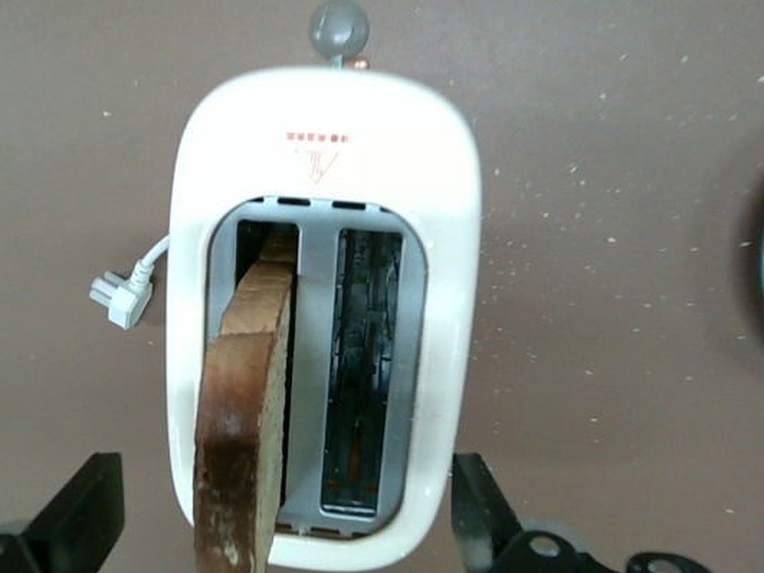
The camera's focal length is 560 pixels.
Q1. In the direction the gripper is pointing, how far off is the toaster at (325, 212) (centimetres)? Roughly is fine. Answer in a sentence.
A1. Along the gripper's pointing direction, the toaster at (325, 212) lies ahead of the fingertips by 6 centimetres.

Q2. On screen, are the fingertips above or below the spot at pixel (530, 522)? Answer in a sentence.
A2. In the picture, the fingertips are above the spot at pixel (530, 522).

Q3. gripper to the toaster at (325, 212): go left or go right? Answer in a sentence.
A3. To bring the tool in line with the toaster at (325, 212), nudge it right.

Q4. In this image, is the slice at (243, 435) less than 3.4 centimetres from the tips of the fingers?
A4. yes

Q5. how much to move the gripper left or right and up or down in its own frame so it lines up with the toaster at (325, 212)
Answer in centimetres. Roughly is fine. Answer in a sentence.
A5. The alignment correction needed for the toaster at (325, 212) in the gripper's own frame is 1 centimetre right and 7 centimetres up.

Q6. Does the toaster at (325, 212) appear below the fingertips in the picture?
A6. No.

